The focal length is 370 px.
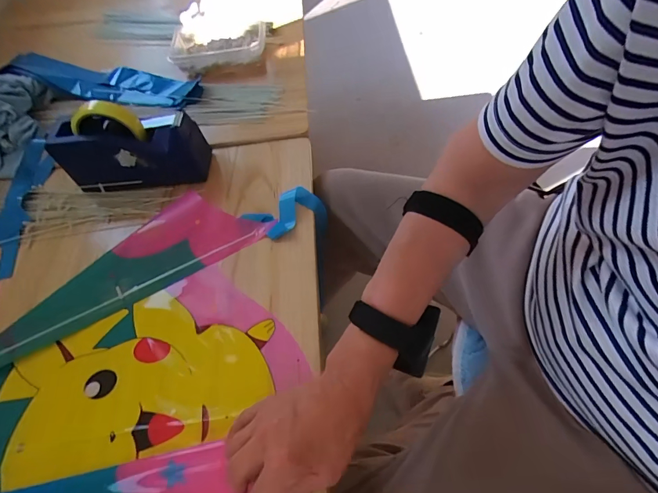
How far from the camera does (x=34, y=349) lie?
45.3 cm

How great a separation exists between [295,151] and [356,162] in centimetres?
85.2

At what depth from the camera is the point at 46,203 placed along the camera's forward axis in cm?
57.7

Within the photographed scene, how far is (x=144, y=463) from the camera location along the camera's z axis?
14.67 inches

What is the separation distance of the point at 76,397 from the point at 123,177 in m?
0.31

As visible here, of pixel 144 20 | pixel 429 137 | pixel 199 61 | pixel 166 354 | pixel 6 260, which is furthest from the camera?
pixel 429 137

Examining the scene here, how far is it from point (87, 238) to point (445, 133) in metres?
1.27

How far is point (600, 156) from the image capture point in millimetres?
247

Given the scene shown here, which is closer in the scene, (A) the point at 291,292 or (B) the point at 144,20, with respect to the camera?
(A) the point at 291,292

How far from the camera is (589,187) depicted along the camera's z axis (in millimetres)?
282

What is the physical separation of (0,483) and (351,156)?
4.048 ft

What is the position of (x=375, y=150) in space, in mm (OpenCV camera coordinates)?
(176, -362, 1402)

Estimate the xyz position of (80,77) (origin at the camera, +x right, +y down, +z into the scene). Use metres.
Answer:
(-0.492, -0.335, 0.736)

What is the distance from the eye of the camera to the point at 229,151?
615mm

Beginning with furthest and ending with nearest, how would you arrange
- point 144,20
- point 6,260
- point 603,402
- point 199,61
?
point 144,20 → point 199,61 → point 6,260 → point 603,402

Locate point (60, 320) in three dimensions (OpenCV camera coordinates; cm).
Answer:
(-33.8, 9.3, 46.7)

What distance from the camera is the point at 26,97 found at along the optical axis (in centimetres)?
67.2

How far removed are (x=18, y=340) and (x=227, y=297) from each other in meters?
0.26

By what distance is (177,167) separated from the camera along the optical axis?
1.813ft

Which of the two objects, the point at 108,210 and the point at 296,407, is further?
the point at 108,210

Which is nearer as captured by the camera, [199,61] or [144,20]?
[199,61]

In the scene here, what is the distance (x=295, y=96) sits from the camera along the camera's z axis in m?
0.66

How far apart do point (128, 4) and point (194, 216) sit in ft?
2.82
